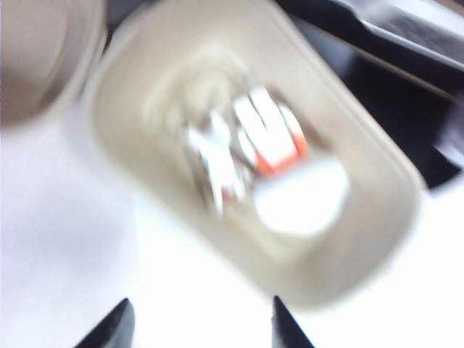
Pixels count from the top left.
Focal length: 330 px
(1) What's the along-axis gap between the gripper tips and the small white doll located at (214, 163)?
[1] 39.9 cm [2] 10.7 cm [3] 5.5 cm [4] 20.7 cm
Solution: [2]
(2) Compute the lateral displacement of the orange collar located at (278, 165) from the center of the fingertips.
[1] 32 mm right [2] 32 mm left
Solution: [1]
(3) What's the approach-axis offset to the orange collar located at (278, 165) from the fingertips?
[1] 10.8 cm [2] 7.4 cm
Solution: [1]
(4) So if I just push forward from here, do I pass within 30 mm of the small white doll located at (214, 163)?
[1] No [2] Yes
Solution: [2]
